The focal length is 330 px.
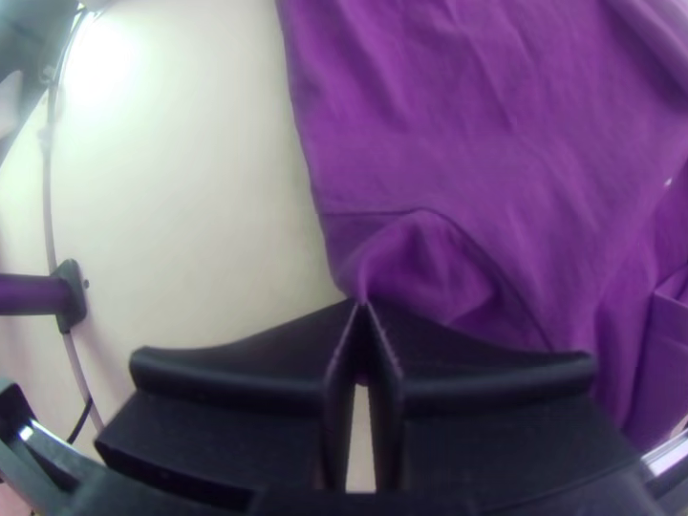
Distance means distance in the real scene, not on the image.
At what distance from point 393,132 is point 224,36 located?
0.134 meters

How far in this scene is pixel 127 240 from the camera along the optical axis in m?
0.169

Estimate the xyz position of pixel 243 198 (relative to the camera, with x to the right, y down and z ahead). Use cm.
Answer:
(-4.9, -2.8, 15.1)

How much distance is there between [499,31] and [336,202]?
11.5cm

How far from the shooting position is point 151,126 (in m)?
0.170

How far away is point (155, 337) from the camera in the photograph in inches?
6.36

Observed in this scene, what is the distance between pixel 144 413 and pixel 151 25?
28.3 cm

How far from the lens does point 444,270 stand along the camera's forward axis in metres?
0.111

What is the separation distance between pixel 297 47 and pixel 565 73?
130 millimetres

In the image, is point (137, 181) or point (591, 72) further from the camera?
point (137, 181)

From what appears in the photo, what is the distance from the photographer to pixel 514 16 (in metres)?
0.115

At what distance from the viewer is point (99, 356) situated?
0.174 metres

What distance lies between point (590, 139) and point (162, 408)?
0.167m

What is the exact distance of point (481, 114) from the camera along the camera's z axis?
0.120 meters

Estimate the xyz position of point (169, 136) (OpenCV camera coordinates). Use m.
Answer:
(-0.105, -0.069, 0.165)

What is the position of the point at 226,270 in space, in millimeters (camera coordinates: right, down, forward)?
(-56, 7, 152)

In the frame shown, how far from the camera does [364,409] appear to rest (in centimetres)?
13.3

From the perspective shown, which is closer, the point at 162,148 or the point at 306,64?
the point at 306,64

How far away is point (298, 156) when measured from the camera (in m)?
0.146

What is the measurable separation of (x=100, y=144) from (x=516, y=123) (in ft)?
0.864

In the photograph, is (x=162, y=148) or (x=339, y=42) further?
(x=162, y=148)
